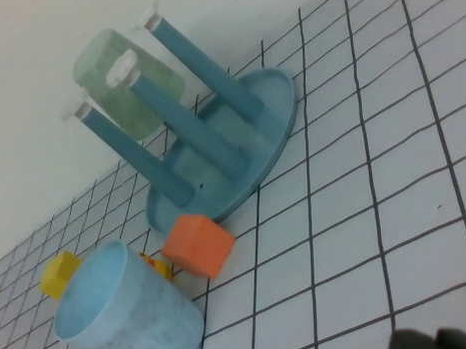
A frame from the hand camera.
Question: Pushing the yellow cube seen at <60, 269> from its left side in the image, would it travel toward the edge or the middle of the photo?
Answer: The middle.

Question: If my eyes are on the yellow cube seen at <60, 269> and I'm where the camera is, should I glance right or left to spot the orange cube seen at <197, 246>?
Answer: Right.

